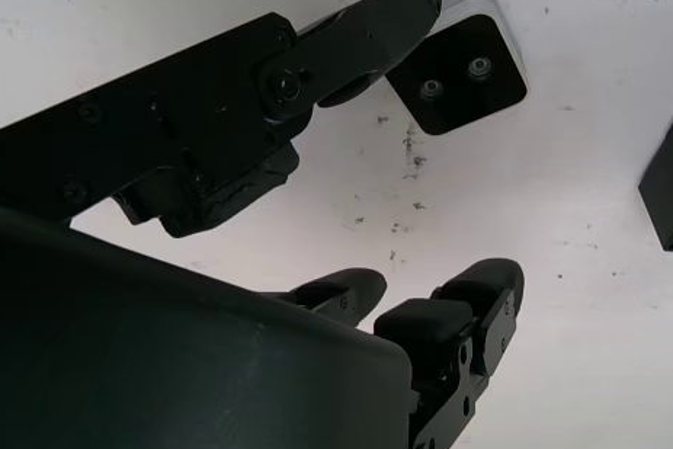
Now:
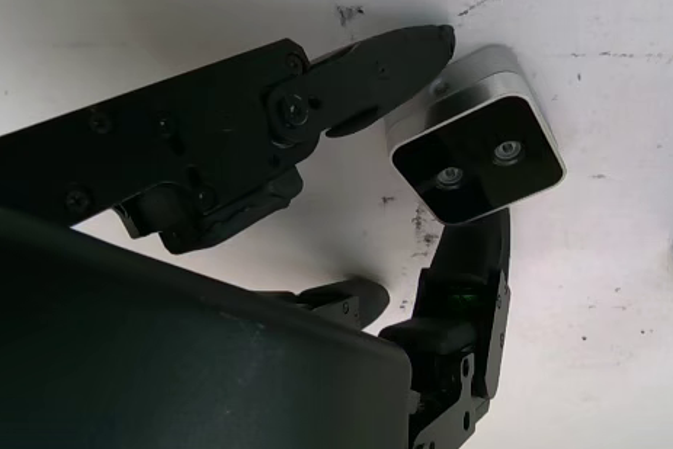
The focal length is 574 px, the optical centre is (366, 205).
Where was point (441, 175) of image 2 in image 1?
[424, 87]
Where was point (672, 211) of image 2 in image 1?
[634, 148]
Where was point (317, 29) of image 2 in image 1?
out of view
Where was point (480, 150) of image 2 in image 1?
[455, 63]
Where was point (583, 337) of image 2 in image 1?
[559, 275]
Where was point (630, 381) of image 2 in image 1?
[604, 327]
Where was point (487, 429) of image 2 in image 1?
hidden
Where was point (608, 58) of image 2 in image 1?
out of view
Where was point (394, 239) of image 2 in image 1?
[387, 160]
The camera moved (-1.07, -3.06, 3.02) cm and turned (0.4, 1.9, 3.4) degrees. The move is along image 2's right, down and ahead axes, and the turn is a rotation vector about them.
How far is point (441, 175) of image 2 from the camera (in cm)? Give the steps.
In image 1: (424, 87)
Lens distortion: small
Without the rotation = (424, 87) rotated by (-0.4, -1.9, -3.4) degrees = (398, 89)
Disparity in y = 89 - 175 = -86 px
Pixels from centre = 89 - 205 = -116 px
Depth = (focal length * move down - pixels from centre * move ahead) / disparity = (574 * (-3.06) - (-116) * 3.02) / (-86) = (-1756.44 - (-350.32)) / (-86) = -1406.12 / (-86) = 16.4 cm
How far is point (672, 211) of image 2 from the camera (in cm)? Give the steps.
In image 1: (634, 148)
Lens distortion: small
Without the rotation = (634, 148) rotated by (-0.4, -1.9, -3.4) degrees = (607, 138)
Disparity in y = 138 - 211 = -73 px
Pixels from centre = 138 - 205 = -67 px
Depth = (focal length * move down - pixels from centre * move ahead) / disparity = (574 * (-3.06) - (-67) * 3.02) / (-73) = (-1756.44 - (-202.34)) / (-73) = -1554.1 / (-73) = 21.3 cm
